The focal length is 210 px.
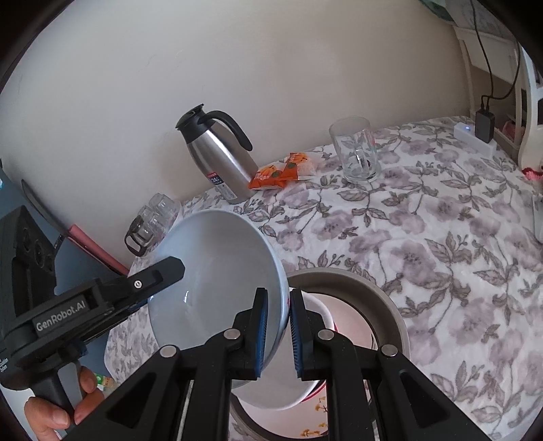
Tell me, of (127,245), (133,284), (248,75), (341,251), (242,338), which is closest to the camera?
(242,338)

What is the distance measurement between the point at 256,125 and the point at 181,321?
0.543m

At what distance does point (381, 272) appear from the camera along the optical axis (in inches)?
10.65

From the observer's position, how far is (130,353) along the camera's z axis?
0.428 m

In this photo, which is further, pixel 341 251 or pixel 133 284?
pixel 341 251

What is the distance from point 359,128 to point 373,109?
9.13 inches

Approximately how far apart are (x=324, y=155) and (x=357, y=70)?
25.7cm

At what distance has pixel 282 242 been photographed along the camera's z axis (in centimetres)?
39.7

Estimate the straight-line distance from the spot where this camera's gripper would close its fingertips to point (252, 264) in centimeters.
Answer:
2.8

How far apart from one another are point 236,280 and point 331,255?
216 millimetres

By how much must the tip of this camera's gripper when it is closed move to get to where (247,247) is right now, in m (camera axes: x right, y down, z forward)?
(-0.020, -0.031, 0.014)

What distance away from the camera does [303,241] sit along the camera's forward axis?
1.230 feet

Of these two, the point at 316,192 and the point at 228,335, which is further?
the point at 316,192

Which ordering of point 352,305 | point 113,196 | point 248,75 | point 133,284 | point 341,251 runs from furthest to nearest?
point 113,196 > point 248,75 > point 341,251 > point 352,305 > point 133,284

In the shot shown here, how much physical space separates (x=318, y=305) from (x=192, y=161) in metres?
0.656

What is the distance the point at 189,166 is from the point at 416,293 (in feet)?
2.390

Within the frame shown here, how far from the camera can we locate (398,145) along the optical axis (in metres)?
0.390

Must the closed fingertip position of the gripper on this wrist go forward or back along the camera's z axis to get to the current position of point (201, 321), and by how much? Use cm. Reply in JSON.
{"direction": "forward", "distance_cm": 2.4}

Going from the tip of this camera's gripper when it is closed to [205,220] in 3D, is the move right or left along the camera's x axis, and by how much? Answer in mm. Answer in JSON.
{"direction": "left", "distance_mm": 52}

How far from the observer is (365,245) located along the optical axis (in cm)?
30.8

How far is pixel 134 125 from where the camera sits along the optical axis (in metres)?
0.518

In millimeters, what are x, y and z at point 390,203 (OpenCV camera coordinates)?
(199, -62, 317)

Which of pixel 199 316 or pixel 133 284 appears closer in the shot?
pixel 133 284

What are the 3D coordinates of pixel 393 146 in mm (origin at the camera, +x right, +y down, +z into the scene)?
(275, -218, 396)

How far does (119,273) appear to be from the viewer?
1.359 m

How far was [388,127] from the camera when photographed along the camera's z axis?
463 millimetres

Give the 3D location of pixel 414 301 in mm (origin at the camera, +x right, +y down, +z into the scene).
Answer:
(183, 83, 223)
